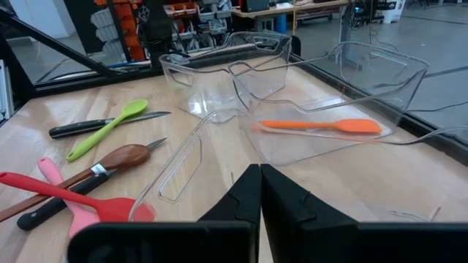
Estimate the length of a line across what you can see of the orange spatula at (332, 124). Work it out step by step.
Real span ~ 19.4 cm
Edge pixels: (259, 122), (379, 126)
Apparent span = sqrt((379 - 259)**2 + (126 - 122)**2) = 120 px
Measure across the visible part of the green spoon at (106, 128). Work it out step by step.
Real span ~ 19.6 cm
Edge pixels: (66, 158), (145, 100)
Apparent span = sqrt((145 - 66)**2 + (158 - 100)**2) = 98 px
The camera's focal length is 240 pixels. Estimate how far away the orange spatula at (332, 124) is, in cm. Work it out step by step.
Distance from the camera = focal length * real span / apparent span = 240 * 19.4 / 120 = 38.8 cm
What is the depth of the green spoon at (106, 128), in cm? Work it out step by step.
Distance from the camera = focal length * real span / apparent span = 240 * 19.6 / 98 = 48.0 cm
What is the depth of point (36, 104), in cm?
60.8
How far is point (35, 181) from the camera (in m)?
0.293
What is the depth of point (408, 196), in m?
0.272
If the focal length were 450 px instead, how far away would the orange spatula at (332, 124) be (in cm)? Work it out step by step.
Distance from the camera = focal length * real span / apparent span = 450 * 19.4 / 120 = 72.8 cm
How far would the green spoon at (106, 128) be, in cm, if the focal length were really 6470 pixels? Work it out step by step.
Distance from the camera = focal length * real span / apparent span = 6470 * 19.6 / 98 = 1294.0 cm
